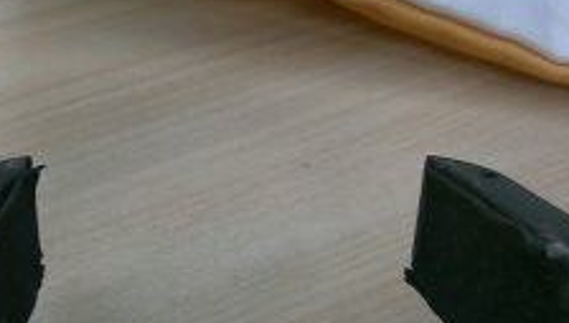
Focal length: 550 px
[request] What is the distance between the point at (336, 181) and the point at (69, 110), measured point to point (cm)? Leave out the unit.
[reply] 8.6
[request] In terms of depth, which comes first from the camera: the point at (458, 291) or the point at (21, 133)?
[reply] point at (458, 291)
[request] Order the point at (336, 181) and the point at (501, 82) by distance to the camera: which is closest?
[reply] point at (336, 181)
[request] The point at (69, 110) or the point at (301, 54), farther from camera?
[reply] point at (301, 54)
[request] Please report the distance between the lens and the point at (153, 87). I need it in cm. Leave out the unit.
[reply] 17.5
